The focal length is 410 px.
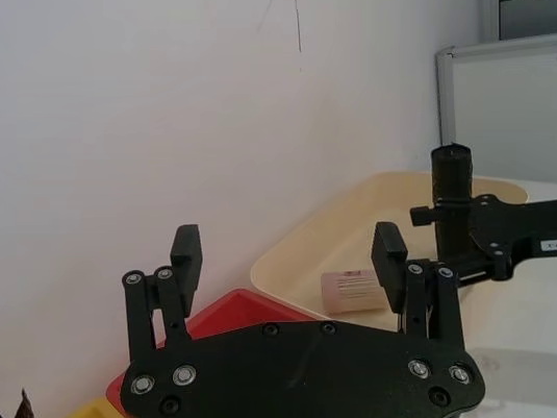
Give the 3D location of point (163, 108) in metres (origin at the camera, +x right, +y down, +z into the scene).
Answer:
(-0.127, -0.111, 0.454)

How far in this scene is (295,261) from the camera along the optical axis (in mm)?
577

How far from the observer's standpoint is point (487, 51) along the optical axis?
0.844 meters

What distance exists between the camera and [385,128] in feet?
2.605

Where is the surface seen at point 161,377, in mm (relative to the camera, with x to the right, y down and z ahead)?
(-29, 42, 102)

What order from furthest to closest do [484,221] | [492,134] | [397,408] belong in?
[492,134], [484,221], [397,408]

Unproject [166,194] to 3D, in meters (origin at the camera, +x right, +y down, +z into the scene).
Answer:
(-0.128, -0.017, 0.471)

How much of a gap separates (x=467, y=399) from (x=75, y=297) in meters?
0.406

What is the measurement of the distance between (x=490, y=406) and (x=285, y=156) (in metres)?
0.391

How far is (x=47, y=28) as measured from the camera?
0.359 m

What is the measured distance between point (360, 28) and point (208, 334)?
550 millimetres

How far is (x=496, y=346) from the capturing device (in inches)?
17.07

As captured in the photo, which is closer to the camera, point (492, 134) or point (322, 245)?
point (322, 245)

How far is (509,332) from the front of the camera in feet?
1.465

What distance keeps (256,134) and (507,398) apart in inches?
16.10

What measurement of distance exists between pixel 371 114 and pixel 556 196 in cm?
33.6

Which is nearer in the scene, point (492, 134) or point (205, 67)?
point (205, 67)

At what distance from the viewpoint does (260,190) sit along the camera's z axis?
57.7cm

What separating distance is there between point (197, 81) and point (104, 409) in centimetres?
35.0

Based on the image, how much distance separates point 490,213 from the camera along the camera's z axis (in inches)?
13.29

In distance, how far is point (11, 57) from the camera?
344mm

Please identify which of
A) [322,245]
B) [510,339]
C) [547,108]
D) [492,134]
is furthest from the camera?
[492,134]
